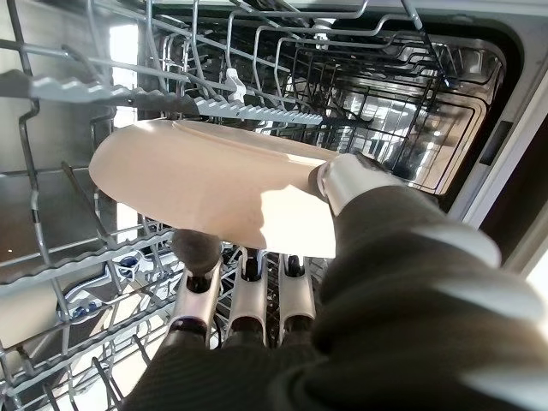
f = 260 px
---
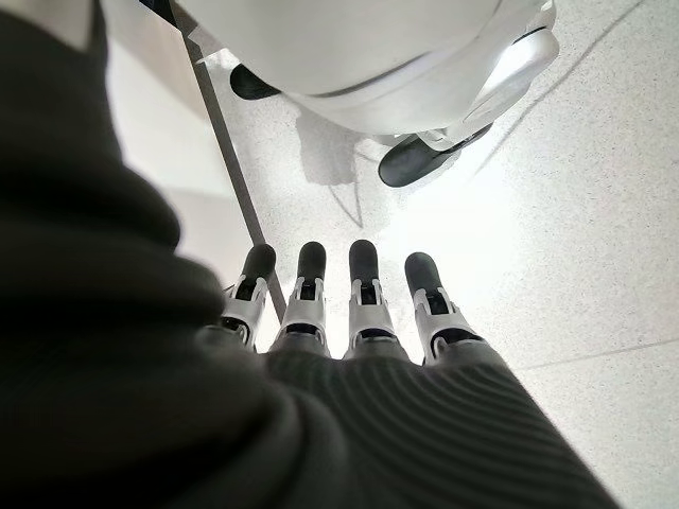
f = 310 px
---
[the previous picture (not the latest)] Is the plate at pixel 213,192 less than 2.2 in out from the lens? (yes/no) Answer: no
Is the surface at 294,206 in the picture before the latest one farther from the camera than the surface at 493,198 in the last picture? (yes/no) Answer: no
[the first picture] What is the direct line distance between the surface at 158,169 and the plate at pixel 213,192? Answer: about 1.0 in
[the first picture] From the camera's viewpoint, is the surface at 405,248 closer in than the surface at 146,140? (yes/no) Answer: yes
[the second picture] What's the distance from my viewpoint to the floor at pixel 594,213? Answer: about 18.9 in
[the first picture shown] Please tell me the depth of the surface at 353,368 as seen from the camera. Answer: about 1.8 in
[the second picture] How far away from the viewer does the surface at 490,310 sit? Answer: about 21.3 in
